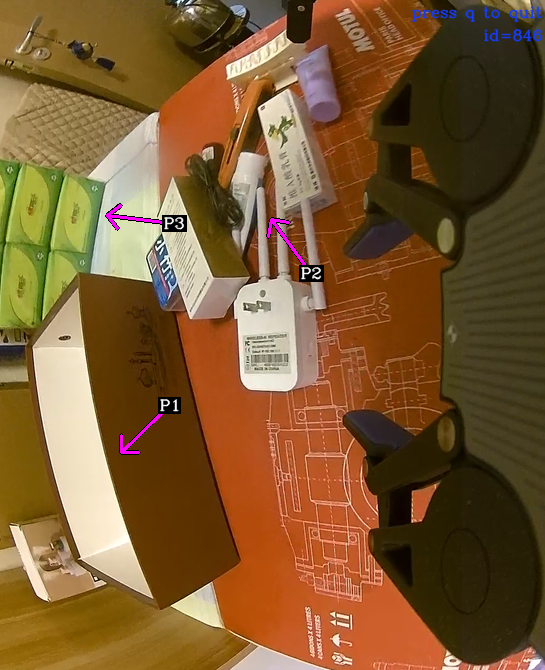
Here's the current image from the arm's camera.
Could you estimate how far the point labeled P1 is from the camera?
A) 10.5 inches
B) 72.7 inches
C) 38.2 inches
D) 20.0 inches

A) 10.5 inches

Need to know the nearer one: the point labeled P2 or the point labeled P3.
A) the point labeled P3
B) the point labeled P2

B) the point labeled P2

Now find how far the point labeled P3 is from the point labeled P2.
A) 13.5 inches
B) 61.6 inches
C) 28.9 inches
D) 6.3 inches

A) 13.5 inches

